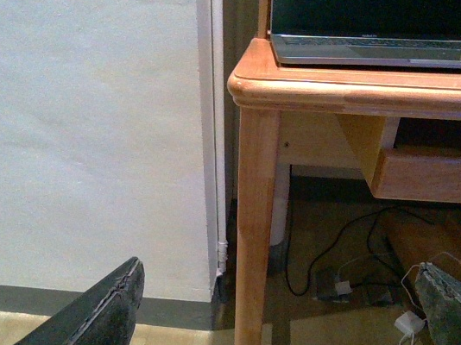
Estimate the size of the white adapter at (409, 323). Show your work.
Physical size ≈ 6.0 cm
Endpoints: (402, 331), (417, 315)
Apparent size = √((417 − 402)² + (331 − 315)²) = 22 px
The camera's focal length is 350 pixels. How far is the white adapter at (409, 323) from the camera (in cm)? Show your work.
Distance = focal length × physical size / apparent size = 350 × 6.0 / 22 = 95.5 cm
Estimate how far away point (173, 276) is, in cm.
84.8
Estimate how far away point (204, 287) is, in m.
0.86
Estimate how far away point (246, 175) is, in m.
0.36
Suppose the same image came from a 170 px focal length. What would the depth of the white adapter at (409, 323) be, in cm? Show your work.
Distance = focal length × physical size / apparent size = 170 × 6.0 / 22 = 46.4 cm
